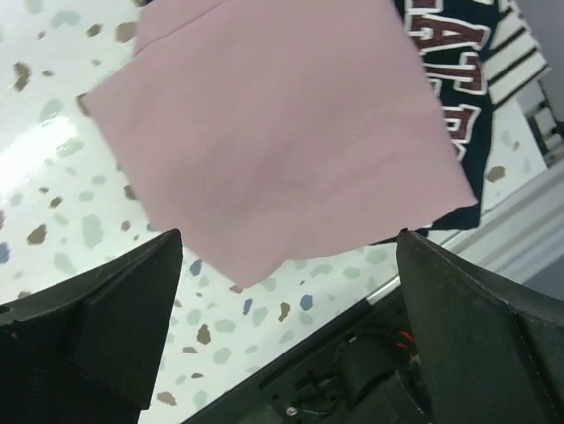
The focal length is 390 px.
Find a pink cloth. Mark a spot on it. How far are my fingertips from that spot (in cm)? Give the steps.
Where the fingertips would meet: pixel (288, 240), depth: about 14.9 cm
Pink cloth: pixel (272, 123), depth: about 25.6 cm
Forward = object depth - fingertip depth = 25.6 - 14.9 = 10.7 cm
Right of the fingertips: about -1.2 cm
Down from the fingertips: about -6.4 cm
Distance = sqrt(forward^2 + right^2 + down^2) = sqrt(10.7^2 + (-1.2)^2 + (-6.4)^2) = 12.5 cm
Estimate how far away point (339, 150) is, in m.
0.27
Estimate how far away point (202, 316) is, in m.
0.34
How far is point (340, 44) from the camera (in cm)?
24.7
